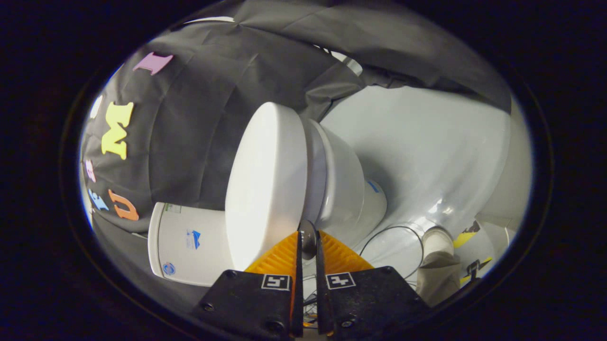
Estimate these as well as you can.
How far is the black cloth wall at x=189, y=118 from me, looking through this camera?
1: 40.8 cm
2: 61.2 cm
2: 61.2 cm
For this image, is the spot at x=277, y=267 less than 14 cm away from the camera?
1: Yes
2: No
1: Yes
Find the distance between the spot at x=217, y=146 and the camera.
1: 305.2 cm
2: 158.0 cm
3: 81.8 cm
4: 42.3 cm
3: 81.8 cm
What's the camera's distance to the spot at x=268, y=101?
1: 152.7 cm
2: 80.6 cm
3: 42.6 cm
2: 80.6 cm
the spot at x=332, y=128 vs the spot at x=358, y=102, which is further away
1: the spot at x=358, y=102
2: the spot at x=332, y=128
2: the spot at x=332, y=128
